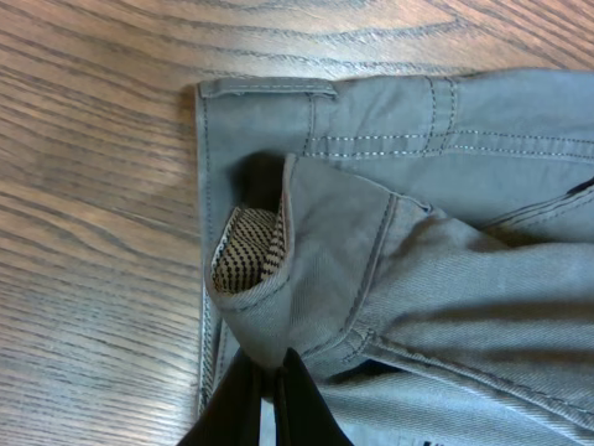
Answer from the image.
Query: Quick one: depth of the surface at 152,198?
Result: 15.9 centimeters.
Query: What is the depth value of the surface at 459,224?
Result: 18.3 centimeters.
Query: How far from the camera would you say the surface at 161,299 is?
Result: 16.9 centimeters.
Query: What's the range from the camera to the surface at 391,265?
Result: 17.3 centimeters.
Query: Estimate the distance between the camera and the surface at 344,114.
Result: 16.1 centimeters.
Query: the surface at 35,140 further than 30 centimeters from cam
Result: No.
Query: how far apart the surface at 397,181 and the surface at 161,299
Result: 11.3 centimeters.
